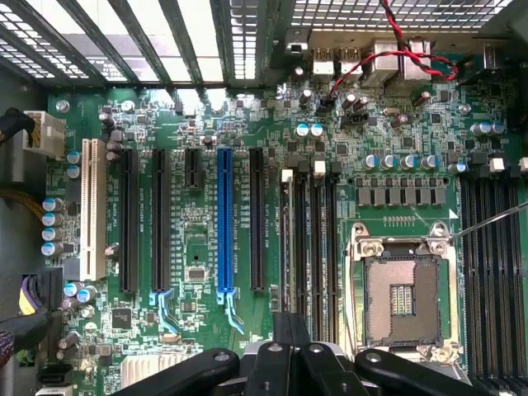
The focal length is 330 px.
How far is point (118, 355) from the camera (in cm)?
20.6
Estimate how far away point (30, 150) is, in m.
0.188
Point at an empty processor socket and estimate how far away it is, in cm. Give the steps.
Position in the image: (403, 299)
Edges: (400, 259), (402, 345)
Size in pixels = sqrt((402 - 400)^2 + (345 - 259)^2) = 86 px
Actual size: about 5.6 cm
Depth = focal length * actual size / size in pixels = 330 * 5.6 / 86 = 21.5 cm
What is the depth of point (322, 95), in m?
0.220
